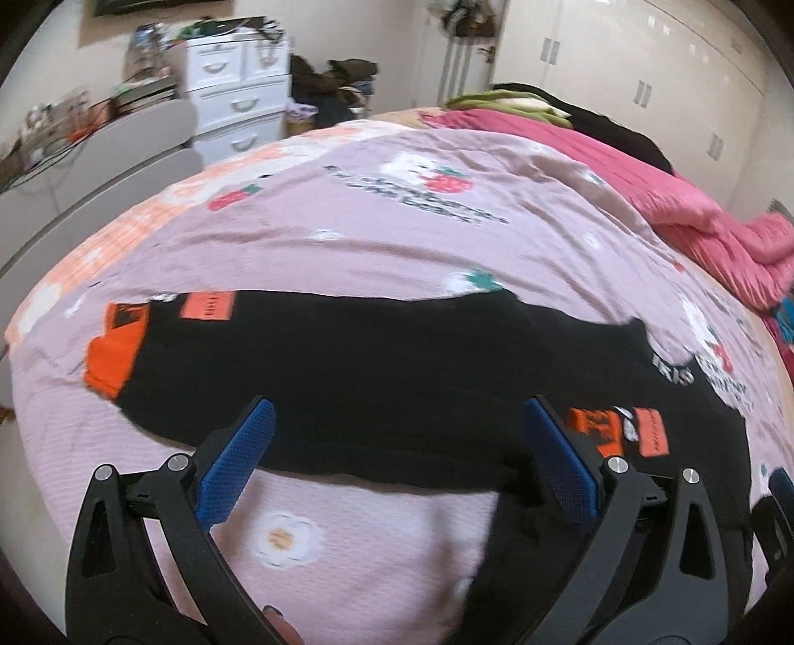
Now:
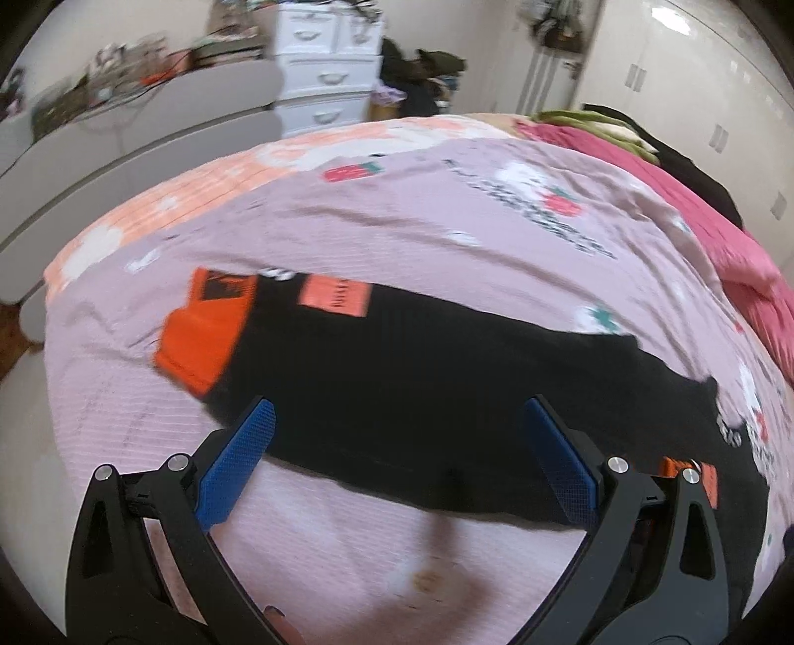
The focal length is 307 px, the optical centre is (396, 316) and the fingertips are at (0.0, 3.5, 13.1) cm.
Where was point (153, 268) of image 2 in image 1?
[82, 311]
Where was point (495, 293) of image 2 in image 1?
[351, 278]
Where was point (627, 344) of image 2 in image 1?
[500, 299]
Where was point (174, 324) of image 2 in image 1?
[95, 349]
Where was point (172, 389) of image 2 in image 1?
[99, 400]
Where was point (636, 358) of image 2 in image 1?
[519, 311]
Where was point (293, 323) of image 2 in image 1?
[178, 334]
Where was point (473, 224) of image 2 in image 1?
[340, 220]
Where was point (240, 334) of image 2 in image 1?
[141, 349]
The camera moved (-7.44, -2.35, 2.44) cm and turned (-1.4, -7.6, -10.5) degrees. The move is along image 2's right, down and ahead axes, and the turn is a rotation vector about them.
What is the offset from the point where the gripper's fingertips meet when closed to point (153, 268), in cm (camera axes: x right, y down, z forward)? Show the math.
Match in image 1: (82, 311)
Lens distortion: too large to triangulate
Estimated depth ≈ 18.1 cm
Right of the camera ≈ -19.0 cm
Down from the camera ≈ -3.7 cm
From the fingertips = (right, down, depth) - fingertips = (-19.0, -3.7, 18.1) - (0.0, 3.5, 13.1) = (-19.0, -7.2, 5.0) cm
If I closed now, would that point be between the fingertips? no
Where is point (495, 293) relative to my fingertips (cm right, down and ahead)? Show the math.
Match in image 1: (351, 278)
Lens distortion: small
Without the rotation = (351, 278) rotated by (1.4, 7.6, 10.5) degrees = (400, 267)
Disparity in x = 400 - 495 = -95 px
Pixels from centre = 400 - 396 = 4 px
Depth = (focal length * move right - pixels from centre * move ahead) / disparity = (307 * (-7.44) - 4 * 2.44) / (-95) = (-2284.08 - 9.76) / (-95) = -2293.84 / (-95) = 24.1 cm
Right of the camera ≈ 8.0 cm
Down from the camera ≈ -1.8 cm
From the fingertips = (right, down, depth) - fingertips = (8.0, -1.8, 24.1) - (0.0, 3.5, 13.1) = (8.0, -5.3, 11.0) cm
If I closed now, would that point be between the fingertips? no
